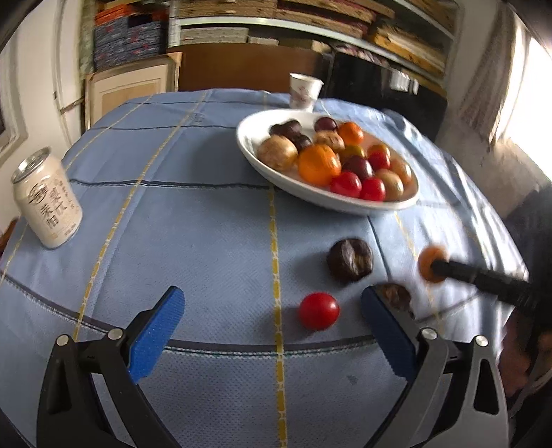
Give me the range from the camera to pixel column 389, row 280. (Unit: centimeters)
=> about 17.8 cm
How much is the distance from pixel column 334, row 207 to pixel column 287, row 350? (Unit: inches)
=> about 5.2 in
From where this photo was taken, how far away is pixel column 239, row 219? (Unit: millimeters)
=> about 202 mm
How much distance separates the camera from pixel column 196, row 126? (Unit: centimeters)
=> about 33.4 cm
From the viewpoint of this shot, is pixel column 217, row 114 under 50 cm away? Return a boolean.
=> true
